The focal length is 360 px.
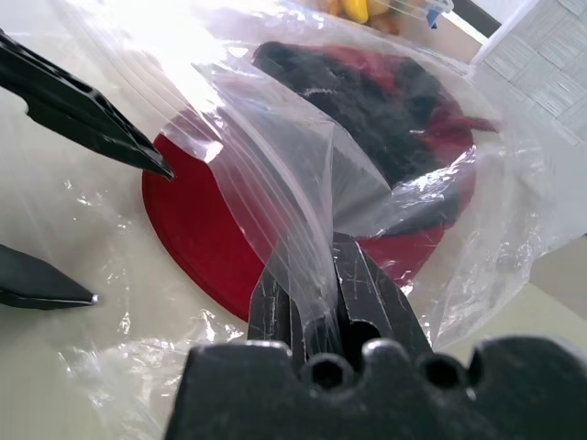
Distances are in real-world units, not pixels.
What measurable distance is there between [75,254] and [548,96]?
0.34 meters

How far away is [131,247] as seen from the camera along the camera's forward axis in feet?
0.65

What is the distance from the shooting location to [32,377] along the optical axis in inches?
6.02

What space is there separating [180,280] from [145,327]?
0.101 ft

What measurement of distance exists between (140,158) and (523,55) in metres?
0.28

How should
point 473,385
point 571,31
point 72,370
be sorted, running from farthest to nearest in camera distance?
point 571,31 → point 72,370 → point 473,385

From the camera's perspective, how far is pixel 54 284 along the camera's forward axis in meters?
0.17

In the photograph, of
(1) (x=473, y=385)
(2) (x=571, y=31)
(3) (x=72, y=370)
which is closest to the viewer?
(1) (x=473, y=385)

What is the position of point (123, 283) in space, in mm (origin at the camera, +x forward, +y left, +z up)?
(186, 86, -33)

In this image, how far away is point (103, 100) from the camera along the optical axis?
15.7cm

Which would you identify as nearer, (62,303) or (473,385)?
(473,385)

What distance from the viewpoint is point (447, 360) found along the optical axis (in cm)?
6.2

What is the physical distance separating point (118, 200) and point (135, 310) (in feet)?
0.22

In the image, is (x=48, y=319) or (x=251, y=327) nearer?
(x=251, y=327)

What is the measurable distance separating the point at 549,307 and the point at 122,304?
0.939 ft

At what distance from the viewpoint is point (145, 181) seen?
21.5 cm

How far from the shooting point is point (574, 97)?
266 mm

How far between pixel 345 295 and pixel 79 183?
0.19m

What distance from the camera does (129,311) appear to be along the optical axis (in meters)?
0.18

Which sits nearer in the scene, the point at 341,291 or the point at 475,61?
the point at 341,291

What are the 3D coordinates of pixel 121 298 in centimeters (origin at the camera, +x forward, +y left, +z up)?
(18.2, 8.5, -4.0)

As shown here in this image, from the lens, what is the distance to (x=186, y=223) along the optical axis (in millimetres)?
211

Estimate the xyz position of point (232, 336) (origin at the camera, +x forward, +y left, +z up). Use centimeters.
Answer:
(19.1, 3.0, -6.2)
